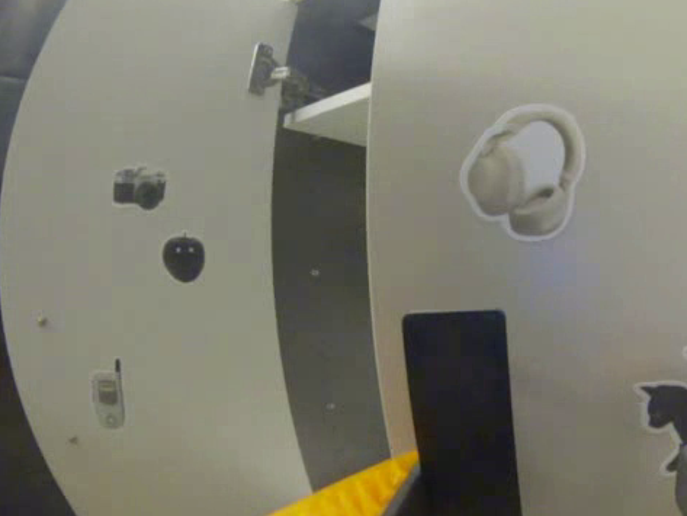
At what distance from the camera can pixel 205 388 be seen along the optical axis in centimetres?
37.4

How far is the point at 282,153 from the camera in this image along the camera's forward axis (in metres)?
0.462

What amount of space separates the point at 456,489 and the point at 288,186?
0.383 metres

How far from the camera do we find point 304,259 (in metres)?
0.477

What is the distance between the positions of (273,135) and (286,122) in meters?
0.029

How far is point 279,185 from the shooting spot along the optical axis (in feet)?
1.508

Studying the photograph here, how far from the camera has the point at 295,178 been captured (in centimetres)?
47.2

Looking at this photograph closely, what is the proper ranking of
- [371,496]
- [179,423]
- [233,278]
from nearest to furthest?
1. [371,496]
2. [179,423]
3. [233,278]

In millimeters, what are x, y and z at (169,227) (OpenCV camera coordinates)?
(-149, -27, 369)

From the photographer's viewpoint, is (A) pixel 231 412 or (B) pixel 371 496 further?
(A) pixel 231 412

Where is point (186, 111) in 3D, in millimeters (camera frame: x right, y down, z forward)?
(-150, -136, 378)

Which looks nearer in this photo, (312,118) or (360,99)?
(360,99)

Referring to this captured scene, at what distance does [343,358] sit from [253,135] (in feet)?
0.881

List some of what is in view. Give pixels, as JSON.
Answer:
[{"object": "black handle", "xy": [468, 464]}]

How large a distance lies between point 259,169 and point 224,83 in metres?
0.098

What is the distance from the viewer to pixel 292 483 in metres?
0.406

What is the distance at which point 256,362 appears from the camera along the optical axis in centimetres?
41.4

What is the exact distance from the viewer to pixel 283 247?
460mm
